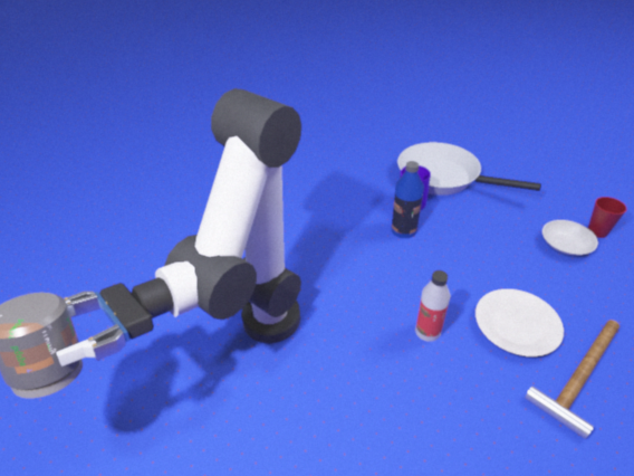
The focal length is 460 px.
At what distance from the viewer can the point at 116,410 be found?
2.810ft

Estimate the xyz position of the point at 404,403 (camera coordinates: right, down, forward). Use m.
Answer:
(0.162, 0.307, 0.848)

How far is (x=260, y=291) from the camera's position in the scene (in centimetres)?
87.1

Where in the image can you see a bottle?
[433, 307]

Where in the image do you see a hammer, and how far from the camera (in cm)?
(575, 384), 83.8 cm

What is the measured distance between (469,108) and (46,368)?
1591 mm

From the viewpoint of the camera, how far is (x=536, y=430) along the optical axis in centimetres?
80.3

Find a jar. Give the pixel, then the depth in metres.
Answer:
[32, 343], 0.525 metres

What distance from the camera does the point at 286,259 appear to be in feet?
3.74

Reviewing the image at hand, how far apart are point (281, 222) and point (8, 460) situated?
0.62 metres

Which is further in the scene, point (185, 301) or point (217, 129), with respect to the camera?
point (217, 129)

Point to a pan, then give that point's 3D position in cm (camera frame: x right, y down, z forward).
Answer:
(454, 169), at (42.3, -21.1, 140.6)

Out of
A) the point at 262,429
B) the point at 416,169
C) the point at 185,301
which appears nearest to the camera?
the point at 185,301

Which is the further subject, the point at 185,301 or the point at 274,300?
the point at 274,300

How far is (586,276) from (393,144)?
0.72 metres

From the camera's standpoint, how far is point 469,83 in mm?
1871

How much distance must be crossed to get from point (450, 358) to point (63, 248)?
98.7 cm

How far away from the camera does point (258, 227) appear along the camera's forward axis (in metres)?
0.79

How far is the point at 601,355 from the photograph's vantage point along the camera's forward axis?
0.89 metres

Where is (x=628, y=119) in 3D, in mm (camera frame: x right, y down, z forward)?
(1104, -421, 1617)

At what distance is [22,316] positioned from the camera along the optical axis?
537 mm
